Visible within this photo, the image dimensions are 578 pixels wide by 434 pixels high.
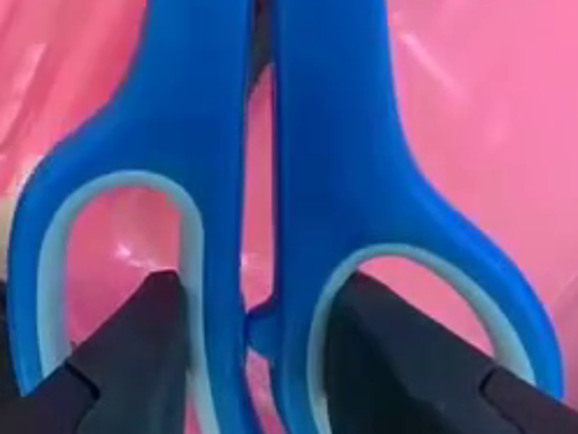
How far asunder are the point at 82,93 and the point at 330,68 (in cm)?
13.5

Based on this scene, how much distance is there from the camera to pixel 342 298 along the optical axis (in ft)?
0.32

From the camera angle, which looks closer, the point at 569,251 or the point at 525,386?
the point at 525,386

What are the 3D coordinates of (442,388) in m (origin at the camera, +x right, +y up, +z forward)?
(0.013, -0.016, 0.073)

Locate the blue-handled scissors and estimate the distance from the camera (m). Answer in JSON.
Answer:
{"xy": [328, 147], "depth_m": 0.097}

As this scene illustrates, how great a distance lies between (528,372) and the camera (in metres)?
0.11

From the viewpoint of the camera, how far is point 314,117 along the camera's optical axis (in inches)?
3.75

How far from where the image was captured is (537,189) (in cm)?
24.8

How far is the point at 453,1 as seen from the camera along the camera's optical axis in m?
0.21

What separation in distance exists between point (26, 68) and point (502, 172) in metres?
0.15

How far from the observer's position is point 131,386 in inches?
2.73

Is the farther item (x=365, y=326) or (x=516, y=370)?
(x=516, y=370)

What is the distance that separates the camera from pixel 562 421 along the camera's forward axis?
0.07m

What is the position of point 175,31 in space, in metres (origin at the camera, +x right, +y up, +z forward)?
(-0.014, 0.023, 0.091)

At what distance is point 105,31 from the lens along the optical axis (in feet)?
0.67

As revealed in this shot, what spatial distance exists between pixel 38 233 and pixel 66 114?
0.409 ft

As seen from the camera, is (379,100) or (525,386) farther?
(379,100)

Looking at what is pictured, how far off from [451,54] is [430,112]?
1.7cm
